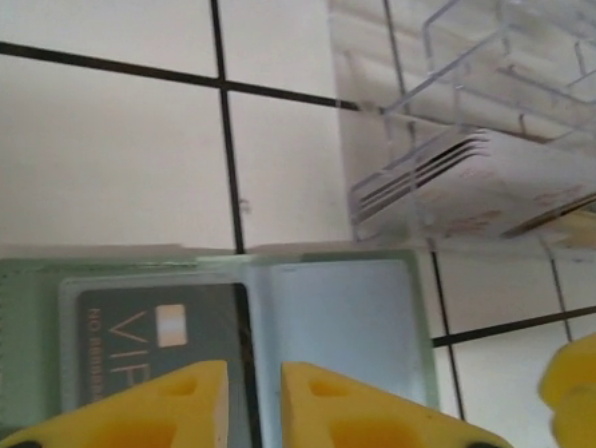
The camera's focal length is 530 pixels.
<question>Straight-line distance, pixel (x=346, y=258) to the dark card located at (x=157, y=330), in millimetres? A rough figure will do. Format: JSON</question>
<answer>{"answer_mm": 83}</answer>
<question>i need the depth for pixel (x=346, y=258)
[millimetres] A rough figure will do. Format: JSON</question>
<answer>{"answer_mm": 203}</answer>
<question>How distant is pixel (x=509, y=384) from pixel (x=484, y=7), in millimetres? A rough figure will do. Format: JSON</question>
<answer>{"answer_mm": 208}</answer>
